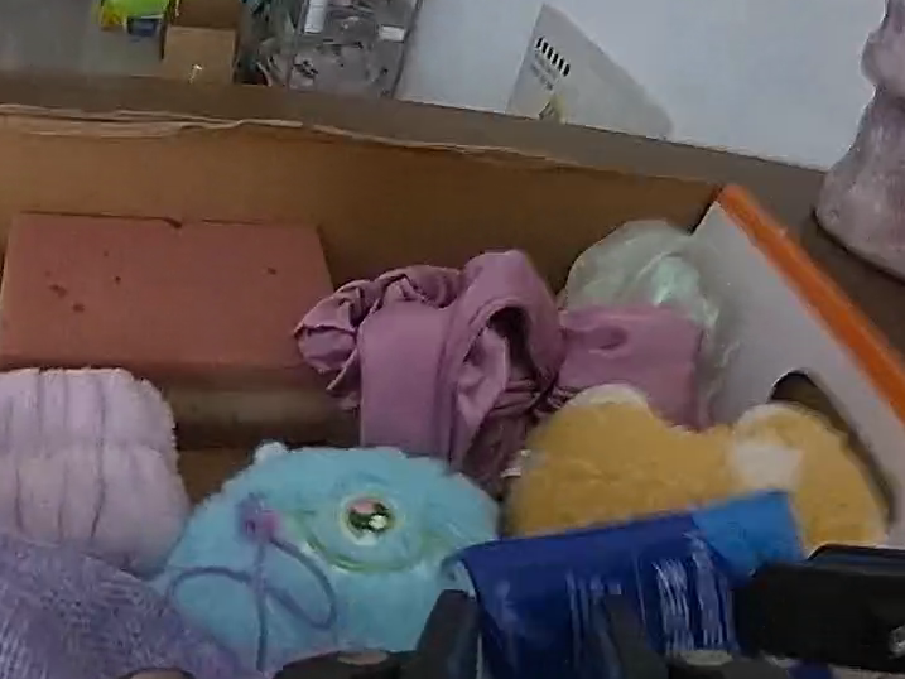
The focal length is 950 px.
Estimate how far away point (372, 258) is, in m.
0.306
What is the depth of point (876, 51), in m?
0.495
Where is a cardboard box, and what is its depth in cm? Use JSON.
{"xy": [205, 20], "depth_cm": 185.4}
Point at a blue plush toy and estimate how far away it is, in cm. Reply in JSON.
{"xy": [317, 550], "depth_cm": 19.0}
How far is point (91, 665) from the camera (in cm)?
13.6
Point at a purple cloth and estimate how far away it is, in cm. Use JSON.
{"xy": [451, 362], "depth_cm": 21.6}
